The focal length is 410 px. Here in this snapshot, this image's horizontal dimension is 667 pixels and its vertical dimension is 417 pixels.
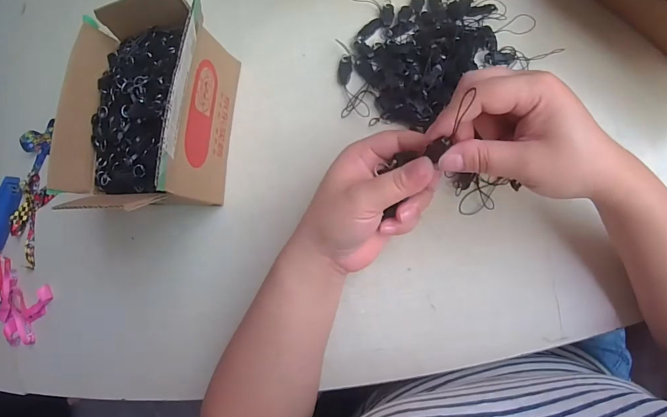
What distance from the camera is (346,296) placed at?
35.3 centimetres

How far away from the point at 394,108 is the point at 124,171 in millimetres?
236

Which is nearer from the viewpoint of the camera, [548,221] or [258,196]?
[548,221]

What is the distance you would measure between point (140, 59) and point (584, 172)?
1.115 feet

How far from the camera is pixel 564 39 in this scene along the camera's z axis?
311 mm

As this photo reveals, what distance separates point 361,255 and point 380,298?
0.211 feet

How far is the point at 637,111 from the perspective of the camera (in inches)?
11.40

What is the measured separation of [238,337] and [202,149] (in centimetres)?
15.6

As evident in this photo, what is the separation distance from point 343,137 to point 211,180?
0.417 feet

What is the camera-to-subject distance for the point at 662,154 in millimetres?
280

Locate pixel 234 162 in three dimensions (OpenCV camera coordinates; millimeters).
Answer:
(-100, -44, 396)

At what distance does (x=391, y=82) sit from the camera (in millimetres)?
345

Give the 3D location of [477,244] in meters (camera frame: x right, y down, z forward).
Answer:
(0.119, 0.030, 0.325)

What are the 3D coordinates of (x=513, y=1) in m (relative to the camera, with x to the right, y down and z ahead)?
(0.156, -0.200, 0.325)

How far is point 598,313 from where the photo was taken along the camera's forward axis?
289mm

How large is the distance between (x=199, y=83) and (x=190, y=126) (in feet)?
0.13

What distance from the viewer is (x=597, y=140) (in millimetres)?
198

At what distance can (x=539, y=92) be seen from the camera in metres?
0.20

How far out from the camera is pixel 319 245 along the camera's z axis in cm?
27.7

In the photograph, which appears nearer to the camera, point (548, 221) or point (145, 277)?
point (548, 221)
